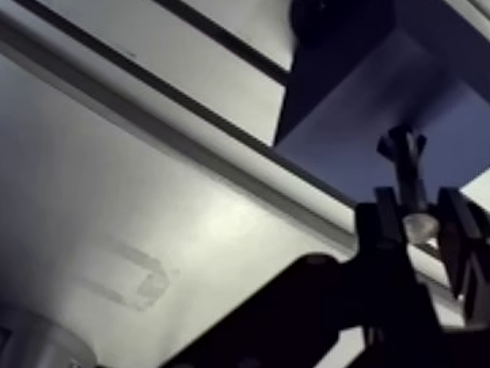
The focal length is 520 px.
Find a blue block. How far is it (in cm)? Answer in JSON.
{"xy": [392, 60], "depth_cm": 17.9}
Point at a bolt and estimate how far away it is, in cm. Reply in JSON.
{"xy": [403, 158], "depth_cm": 18.7}
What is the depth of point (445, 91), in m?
0.19
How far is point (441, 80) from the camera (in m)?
0.18
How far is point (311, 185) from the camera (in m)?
0.33
